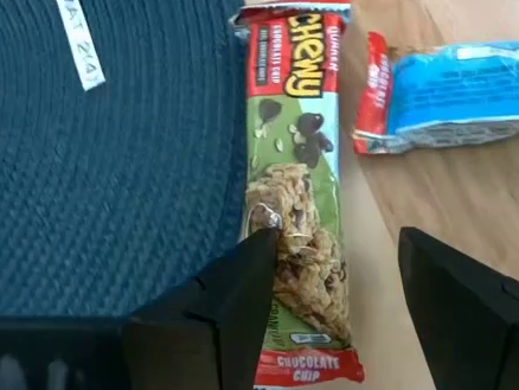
What move in the plane normal to the approach direction makes the tool tip face the chocolate-chip bar seen at (x=295, y=189) head-on?
left 1.2 centimetres, then up 1.5 centimetres
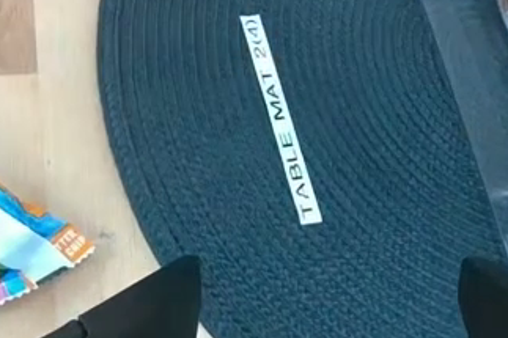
What move in the plane normal to the approach direction makes the tool tip face the white label strip head-on?
left 1.0 centimetres, then up 1.1 centimetres
